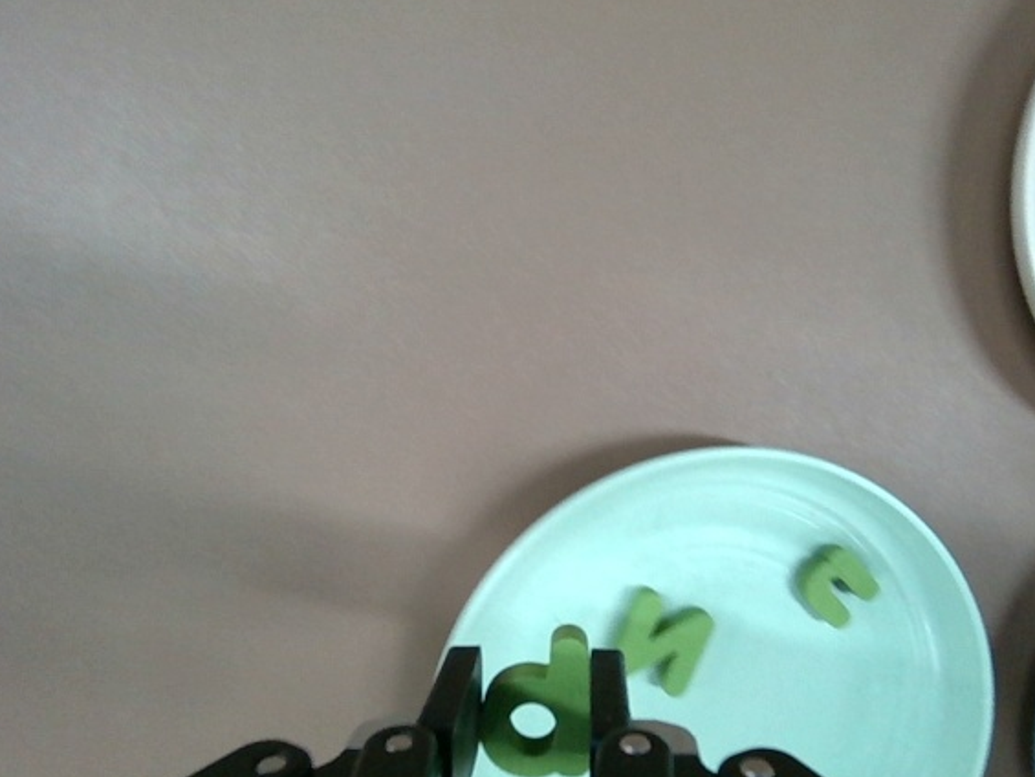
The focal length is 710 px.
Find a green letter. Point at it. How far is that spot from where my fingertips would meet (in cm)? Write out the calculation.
Where the fingertips would meet: pixel (534, 710), depth ≈ 16.4 cm
Green letter: pixel (653, 640), depth ≈ 24.9 cm
Forward = object depth - fingertip depth = 24.9 - 16.4 = 8.5 cm
Right of the fingertips ≈ 3.6 cm
Down from the fingertips ≈ 0.7 cm
Straight-line distance = √(forward² + right² + down²) = √(8.5² + 3.6² + 0.7²) = 9.3 cm
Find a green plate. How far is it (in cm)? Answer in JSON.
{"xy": [880, 700], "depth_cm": 26.6}
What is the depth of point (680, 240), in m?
0.24
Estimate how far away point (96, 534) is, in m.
0.23
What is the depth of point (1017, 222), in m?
0.25
